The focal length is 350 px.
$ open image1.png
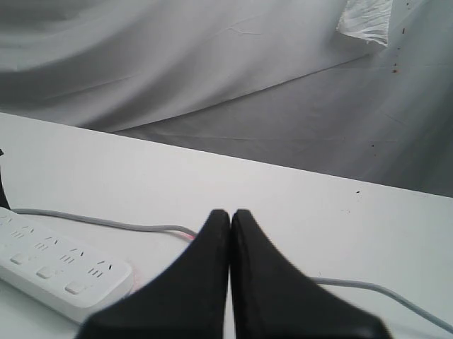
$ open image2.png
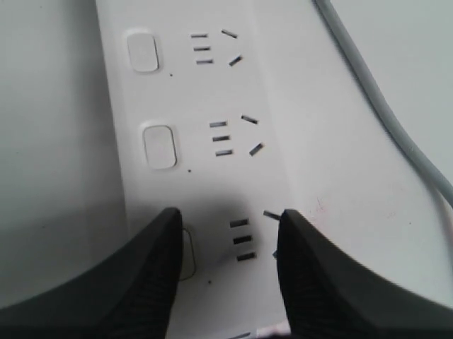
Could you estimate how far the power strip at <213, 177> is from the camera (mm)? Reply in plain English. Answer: About 140 mm.
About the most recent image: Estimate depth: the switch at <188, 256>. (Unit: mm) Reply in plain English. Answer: Close to 130 mm.
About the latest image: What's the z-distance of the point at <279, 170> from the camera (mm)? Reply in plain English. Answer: Depth: 148 mm.
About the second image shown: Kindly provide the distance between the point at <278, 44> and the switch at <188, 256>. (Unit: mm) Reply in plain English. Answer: About 132 mm apart.
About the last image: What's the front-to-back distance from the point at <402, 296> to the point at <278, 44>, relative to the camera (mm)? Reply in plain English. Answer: The point at <278, 44> sits 134 mm further back.
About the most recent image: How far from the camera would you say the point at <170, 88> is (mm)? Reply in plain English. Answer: Maybe 144 mm.
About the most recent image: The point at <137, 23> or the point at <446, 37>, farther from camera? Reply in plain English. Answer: The point at <446, 37> is further away.
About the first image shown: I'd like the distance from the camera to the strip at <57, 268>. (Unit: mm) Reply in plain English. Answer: About 373 mm from the camera.
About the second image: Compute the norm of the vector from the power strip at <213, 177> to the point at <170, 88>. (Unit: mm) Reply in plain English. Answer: Estimated: 41 mm.
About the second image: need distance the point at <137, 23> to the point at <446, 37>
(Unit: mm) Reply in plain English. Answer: About 205 mm, straight-line.
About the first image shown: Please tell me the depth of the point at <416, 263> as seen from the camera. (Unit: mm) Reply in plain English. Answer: Roughly 461 mm from the viewpoint.
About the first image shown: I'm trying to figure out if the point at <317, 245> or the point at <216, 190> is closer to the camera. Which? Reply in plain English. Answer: The point at <317, 245> is closer.
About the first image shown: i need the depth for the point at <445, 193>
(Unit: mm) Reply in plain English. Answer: It's about 1163 mm away.
